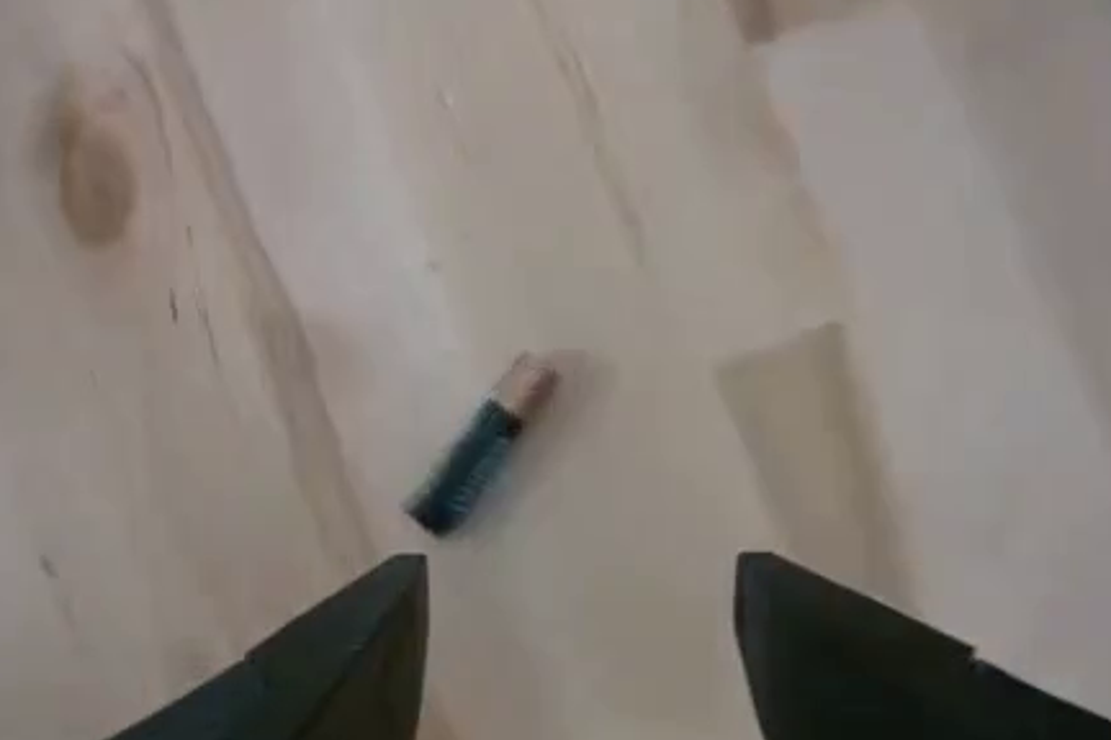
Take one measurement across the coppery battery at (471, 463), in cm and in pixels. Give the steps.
True size ≈ 4.6 cm
Opposite edges: (424, 527), (547, 363)
Size in pixels = sqrt((547 - 424)^2 + (527 - 363)^2) = 205 px
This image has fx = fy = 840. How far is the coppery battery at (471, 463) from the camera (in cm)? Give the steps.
Distance from the camera = focal length * true size / size in pixels = 840 * 4.6 / 205 = 18.8 cm
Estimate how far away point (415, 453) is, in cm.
18.5
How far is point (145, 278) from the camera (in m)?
0.187
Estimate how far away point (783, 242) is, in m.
0.196
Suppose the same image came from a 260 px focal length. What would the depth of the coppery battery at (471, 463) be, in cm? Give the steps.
Distance from the camera = focal length * true size / size in pixels = 260 * 4.6 / 205 = 5.8 cm
